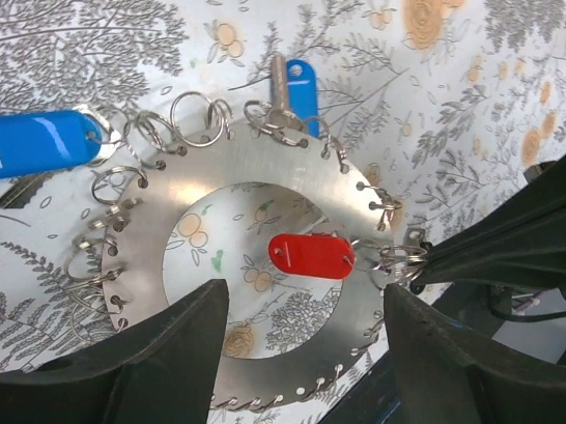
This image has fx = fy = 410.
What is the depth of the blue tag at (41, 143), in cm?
15.1
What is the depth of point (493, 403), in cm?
6.2
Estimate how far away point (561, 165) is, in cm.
17.2
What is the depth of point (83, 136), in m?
0.160
